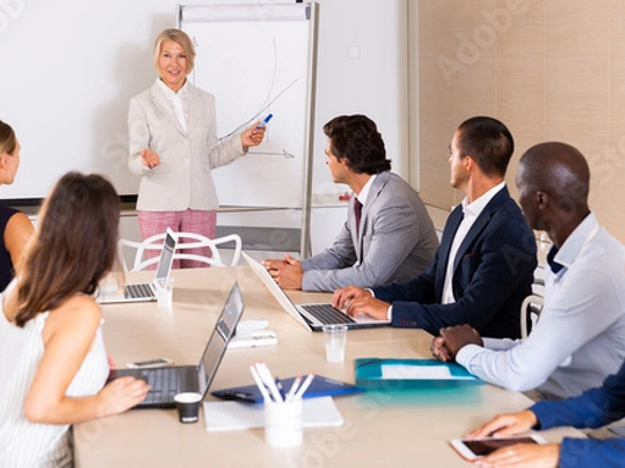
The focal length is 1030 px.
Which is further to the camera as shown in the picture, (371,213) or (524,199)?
(371,213)

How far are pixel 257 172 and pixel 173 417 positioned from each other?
3741 mm

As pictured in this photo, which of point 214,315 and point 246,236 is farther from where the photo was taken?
point 246,236

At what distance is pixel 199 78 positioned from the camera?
18.9 feet

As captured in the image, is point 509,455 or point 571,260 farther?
point 571,260

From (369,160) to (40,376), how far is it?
6.60ft

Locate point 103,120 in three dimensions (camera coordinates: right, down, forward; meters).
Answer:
(-1.20, -0.65, 5.89)

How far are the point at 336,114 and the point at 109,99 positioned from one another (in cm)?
149

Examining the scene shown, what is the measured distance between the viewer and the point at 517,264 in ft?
10.1

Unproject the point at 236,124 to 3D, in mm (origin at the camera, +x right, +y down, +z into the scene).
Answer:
(-430, -624, 5813)

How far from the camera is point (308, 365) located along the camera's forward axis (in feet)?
8.49

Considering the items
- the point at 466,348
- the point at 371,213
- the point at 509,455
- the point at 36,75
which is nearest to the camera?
the point at 509,455

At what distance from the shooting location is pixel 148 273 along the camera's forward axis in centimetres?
403

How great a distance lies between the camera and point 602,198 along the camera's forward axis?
178 inches

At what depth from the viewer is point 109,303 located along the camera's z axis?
3.48 m

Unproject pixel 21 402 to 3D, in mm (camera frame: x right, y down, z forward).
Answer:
(-607, 352, 2134)

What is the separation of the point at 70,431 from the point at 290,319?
106cm

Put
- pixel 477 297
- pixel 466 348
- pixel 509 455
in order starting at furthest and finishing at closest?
1. pixel 477 297
2. pixel 466 348
3. pixel 509 455

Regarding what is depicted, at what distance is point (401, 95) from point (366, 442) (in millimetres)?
4924

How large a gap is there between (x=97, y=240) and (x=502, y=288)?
135 cm

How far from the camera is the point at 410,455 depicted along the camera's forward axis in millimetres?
1932

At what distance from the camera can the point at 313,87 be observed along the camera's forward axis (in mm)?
5726

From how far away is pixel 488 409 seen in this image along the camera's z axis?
220 cm
